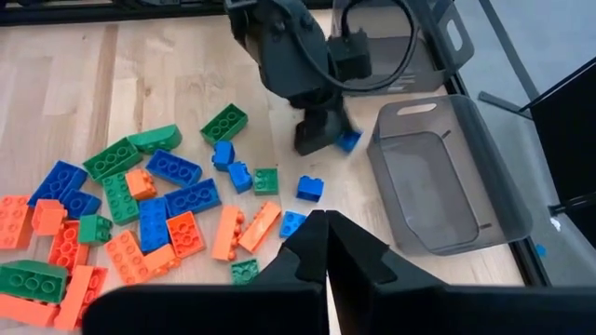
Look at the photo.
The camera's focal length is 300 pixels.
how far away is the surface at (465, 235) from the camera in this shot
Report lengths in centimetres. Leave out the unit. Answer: 40.6
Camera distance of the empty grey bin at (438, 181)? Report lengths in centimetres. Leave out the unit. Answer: 43.6
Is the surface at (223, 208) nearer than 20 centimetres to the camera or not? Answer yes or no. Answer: no
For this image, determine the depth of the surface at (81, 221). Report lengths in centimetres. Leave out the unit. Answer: 35.1
